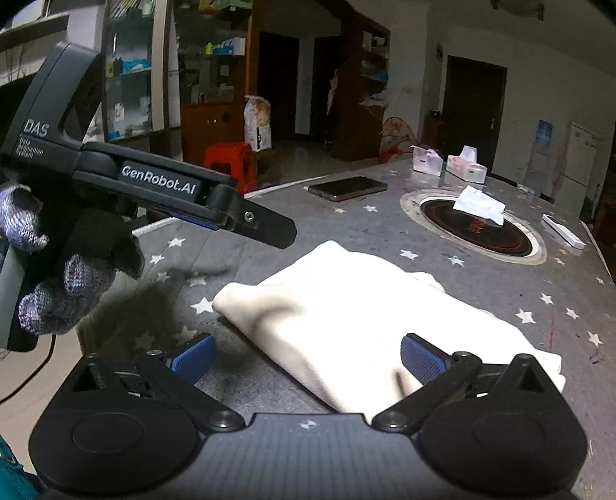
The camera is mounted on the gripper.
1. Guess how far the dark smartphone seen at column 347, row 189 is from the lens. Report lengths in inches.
The dark smartphone seen at column 347, row 189 sits about 21 in away.
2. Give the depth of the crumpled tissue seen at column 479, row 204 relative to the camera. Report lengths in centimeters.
Depth: 55 cm.
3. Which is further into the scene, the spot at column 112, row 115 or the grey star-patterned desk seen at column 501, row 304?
The spot at column 112, row 115 is the more distant one.
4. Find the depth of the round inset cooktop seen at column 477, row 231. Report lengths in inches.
That's 18 in.
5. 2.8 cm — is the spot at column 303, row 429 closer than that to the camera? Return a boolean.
false
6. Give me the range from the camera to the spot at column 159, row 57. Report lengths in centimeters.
Approximately 114 cm.
